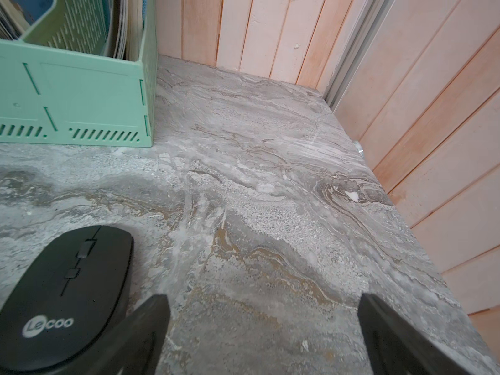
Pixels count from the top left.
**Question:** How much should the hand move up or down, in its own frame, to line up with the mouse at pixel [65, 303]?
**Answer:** down 2.6 cm

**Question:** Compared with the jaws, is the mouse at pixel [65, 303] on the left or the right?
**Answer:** left

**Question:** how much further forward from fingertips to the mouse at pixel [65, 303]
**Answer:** about 1.8 cm

